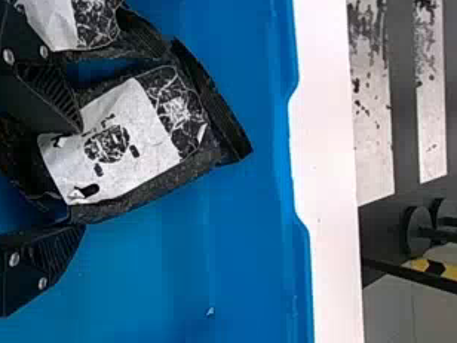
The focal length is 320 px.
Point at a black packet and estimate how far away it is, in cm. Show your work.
Position in the image: (163, 132)
Opposite edges: (11, 180), (223, 98)
Size in the image = √((223 - 11)² + (180 - 98)²) = 227 px
Physical size ≈ 12.6 cm
Distance = focal length × physical size / size in the image = 320 × 12.6 / 227 = 17.8 cm
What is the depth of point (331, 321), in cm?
33.4
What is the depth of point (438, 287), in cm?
121.4
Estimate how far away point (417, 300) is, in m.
1.990
